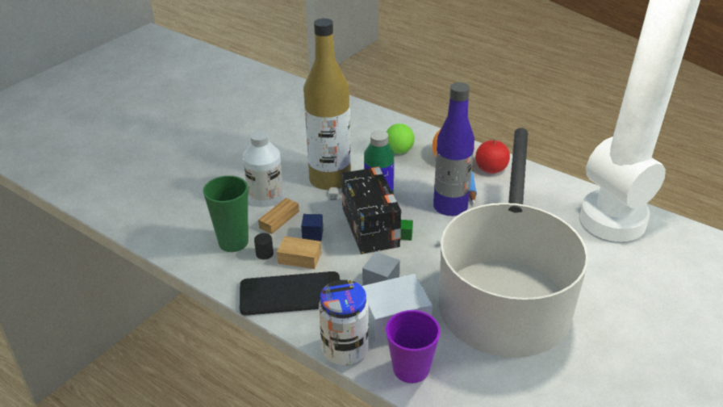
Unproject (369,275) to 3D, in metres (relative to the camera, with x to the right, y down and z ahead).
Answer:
(0.011, 0.107, 1.122)

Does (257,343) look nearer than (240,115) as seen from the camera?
No

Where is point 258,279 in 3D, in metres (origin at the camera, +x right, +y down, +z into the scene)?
(-0.157, 0.116, 1.150)

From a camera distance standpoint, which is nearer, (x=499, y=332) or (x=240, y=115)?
(x=499, y=332)

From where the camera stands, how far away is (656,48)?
41.14 inches

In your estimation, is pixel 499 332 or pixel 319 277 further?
pixel 319 277

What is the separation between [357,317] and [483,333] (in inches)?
7.01

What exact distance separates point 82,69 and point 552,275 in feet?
3.791

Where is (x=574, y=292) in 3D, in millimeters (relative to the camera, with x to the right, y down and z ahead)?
(283, 118, 1000)

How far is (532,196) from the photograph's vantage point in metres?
1.320

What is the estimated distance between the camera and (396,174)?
4.519ft

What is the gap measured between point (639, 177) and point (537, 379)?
14.12 inches

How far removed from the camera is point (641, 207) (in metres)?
1.236

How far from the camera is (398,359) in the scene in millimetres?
974

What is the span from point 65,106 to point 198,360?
89.6cm

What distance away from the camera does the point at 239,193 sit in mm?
1201

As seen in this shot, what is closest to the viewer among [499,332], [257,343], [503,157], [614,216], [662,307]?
[499,332]

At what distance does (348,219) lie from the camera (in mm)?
1261

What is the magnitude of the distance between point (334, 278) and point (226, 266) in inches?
6.91

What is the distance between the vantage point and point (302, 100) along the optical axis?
1.589 metres

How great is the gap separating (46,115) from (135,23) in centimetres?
41.7

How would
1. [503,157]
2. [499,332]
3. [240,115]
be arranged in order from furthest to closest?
[240,115] > [503,157] > [499,332]

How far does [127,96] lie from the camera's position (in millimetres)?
1609
